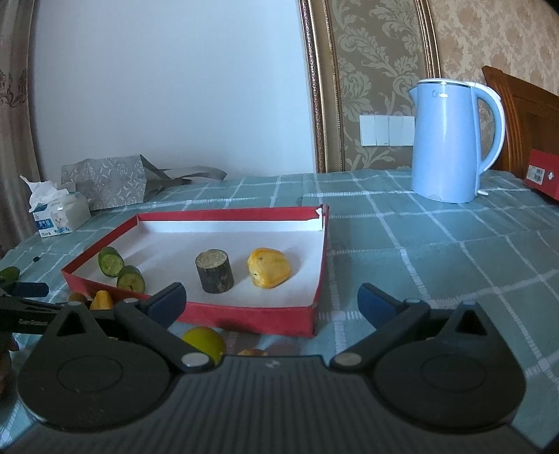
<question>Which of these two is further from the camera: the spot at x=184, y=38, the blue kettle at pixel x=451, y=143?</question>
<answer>the spot at x=184, y=38</answer>
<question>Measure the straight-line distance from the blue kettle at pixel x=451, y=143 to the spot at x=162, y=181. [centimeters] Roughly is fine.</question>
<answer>68 cm</answer>
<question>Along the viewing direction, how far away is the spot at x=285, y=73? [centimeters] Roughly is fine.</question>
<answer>70 cm</answer>
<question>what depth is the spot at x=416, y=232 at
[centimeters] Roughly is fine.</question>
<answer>33 cm</answer>
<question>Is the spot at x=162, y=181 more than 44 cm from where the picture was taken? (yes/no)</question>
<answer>yes</answer>
